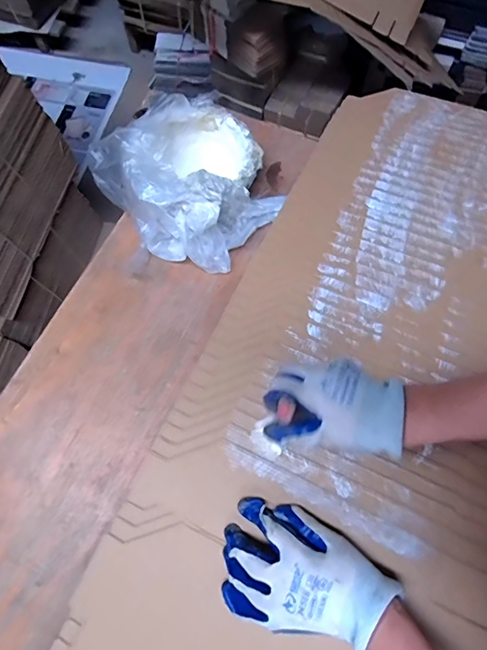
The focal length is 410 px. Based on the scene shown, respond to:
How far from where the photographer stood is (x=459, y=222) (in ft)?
2.06

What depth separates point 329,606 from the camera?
1.279 ft

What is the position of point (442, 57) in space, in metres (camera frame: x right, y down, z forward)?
(0.703, -0.943, 1.464)

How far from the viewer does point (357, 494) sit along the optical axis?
1.525ft

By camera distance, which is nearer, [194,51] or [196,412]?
[196,412]

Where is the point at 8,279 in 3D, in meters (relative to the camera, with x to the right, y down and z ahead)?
(-0.579, -0.112, 1.024)

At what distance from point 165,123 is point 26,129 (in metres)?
0.55

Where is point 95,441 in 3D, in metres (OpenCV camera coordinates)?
(-0.206, 0.163, 0.579)

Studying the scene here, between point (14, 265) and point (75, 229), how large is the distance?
25.6 centimetres

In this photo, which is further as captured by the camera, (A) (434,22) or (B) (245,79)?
(A) (434,22)

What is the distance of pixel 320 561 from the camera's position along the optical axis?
1.313ft

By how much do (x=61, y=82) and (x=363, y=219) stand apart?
1.80 m

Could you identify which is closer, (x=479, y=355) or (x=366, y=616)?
(x=366, y=616)

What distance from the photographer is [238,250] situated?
0.66 metres

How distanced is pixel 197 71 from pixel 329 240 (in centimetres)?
99.3

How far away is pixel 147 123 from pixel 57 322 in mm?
332

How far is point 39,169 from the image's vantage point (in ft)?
3.40

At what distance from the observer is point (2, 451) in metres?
0.58

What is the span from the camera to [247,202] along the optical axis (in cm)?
64.4

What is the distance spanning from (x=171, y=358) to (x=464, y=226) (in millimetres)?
482

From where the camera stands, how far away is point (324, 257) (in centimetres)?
60.3

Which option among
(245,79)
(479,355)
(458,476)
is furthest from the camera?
(245,79)

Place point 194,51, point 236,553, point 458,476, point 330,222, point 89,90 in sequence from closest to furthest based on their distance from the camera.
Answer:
point 236,553 → point 458,476 → point 330,222 → point 194,51 → point 89,90
